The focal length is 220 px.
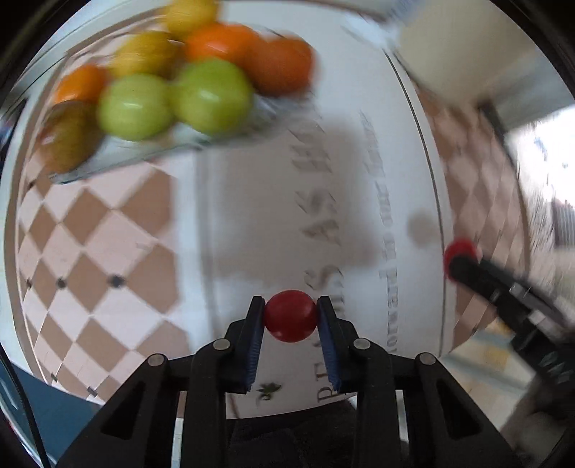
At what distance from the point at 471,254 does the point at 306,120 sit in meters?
0.17

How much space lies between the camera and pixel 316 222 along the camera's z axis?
0.17 m

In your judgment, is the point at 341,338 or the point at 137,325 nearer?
the point at 341,338

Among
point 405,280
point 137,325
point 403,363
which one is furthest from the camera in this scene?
point 405,280

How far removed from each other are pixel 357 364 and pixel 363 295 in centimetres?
11.5

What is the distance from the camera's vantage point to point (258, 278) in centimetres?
16.4

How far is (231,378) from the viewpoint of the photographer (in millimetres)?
63

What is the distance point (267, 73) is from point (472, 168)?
0.962 ft

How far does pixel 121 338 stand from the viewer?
0.14 meters

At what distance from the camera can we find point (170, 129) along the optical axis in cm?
14.5

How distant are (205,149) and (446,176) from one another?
261 mm

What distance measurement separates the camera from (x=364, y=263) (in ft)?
0.59

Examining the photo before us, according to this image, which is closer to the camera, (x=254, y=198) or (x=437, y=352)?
(x=254, y=198)

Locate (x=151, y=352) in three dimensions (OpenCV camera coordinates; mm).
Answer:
(-118, 92, 145)

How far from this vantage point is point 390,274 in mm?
184

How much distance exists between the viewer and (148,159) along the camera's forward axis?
0.492 ft

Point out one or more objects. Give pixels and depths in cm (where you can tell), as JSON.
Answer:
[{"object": "glass fruit bowl", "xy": [119, 158]}, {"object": "tabletop", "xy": [252, 216], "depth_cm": 16.5}, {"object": "small red tomato", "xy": [290, 316], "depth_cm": 10.7}]

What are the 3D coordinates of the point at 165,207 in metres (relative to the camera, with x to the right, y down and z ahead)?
(-0.098, -0.029, 0.153)
